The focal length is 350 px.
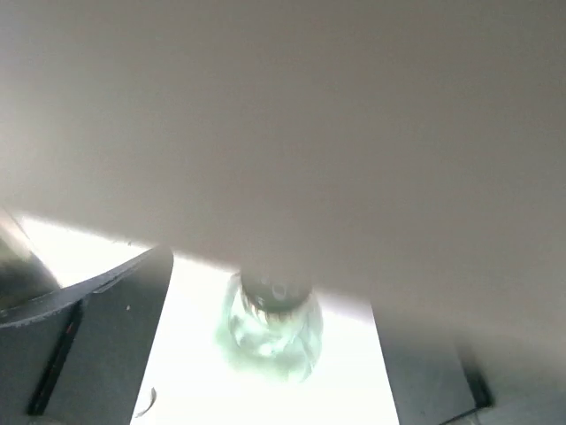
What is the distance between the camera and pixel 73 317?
0.271 ft

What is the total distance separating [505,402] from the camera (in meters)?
0.06

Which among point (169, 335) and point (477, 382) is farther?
point (169, 335)

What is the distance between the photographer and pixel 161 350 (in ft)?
0.85

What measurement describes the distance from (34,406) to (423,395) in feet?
0.30

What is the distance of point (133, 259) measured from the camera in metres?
0.12

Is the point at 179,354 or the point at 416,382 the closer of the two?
the point at 416,382

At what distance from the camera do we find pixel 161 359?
0.835ft

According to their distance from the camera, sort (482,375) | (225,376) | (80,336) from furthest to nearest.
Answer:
1. (225,376)
2. (80,336)
3. (482,375)

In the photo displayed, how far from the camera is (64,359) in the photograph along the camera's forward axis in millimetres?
78

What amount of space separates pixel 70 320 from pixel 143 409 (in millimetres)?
190

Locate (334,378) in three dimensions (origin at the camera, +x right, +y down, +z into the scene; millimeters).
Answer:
(41, 125, 264)

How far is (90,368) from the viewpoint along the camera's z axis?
0.294 ft

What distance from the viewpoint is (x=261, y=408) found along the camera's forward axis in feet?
0.81

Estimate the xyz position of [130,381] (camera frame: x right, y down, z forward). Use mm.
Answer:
(-50, 55, 113)

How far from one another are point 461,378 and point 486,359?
1.0cm
